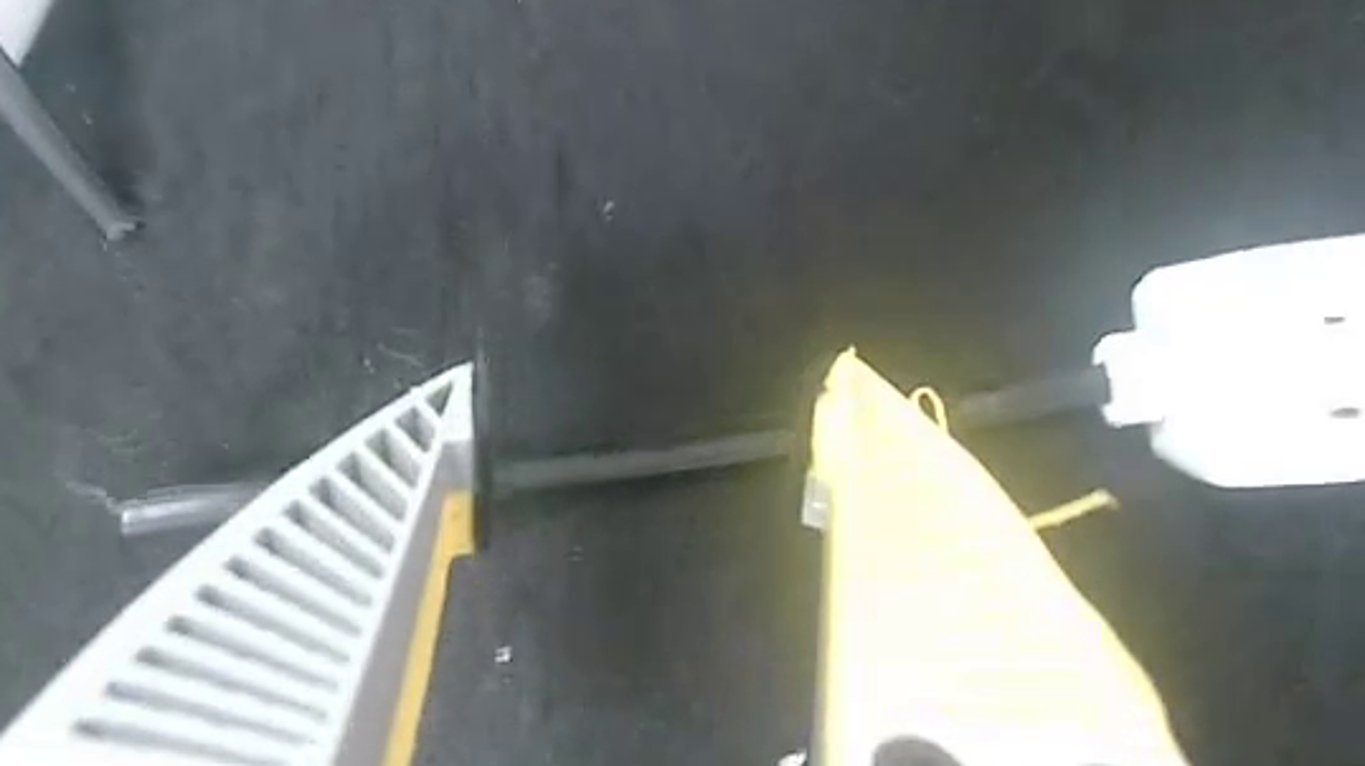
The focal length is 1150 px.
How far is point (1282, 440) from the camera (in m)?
0.15
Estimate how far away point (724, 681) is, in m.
0.15
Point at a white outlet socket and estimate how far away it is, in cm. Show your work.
Location: (1295, 361)
Opposite edges: (1264, 247), (1291, 484)
Apparent span = √((1291 - 1264)² + (484 - 247)²) = 239 px
Real span ≈ 3.1 cm
Distance = focal length · real span / apparent span = 1150 · 3.1 / 239 = 14.9 cm
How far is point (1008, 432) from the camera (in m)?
0.16
